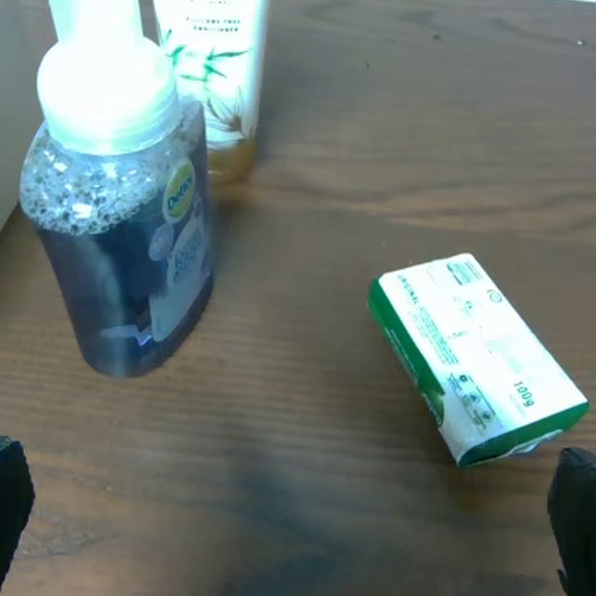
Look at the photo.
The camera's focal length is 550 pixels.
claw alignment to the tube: 3.3 cm left; 8.0 cm up
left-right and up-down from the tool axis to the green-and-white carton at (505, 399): 8.8 cm right; 5.7 cm down
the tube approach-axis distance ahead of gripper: 20.8 cm
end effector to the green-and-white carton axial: 10.6 cm
